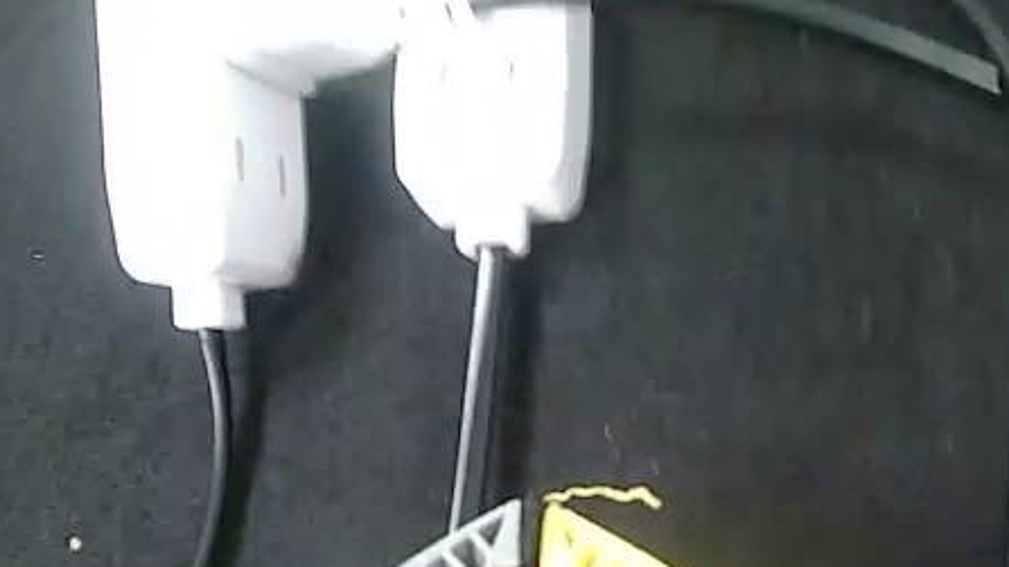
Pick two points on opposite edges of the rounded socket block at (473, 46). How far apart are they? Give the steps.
Physical span ~ 3.2 cm
Opposite edges: (402, 46), (592, 46)
Span in the image = 592 - 402 = 190 px
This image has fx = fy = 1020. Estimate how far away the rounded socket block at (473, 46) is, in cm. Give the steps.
Depth = focal length * physical span / span in the image = 1020 * 3.2 / 190 = 17.2 cm
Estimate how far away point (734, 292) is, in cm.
17.0
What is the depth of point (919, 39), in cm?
17.4
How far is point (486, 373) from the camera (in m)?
0.172
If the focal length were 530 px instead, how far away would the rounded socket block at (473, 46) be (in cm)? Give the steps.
Depth = focal length * physical span / span in the image = 530 * 3.2 / 190 = 8.9 cm
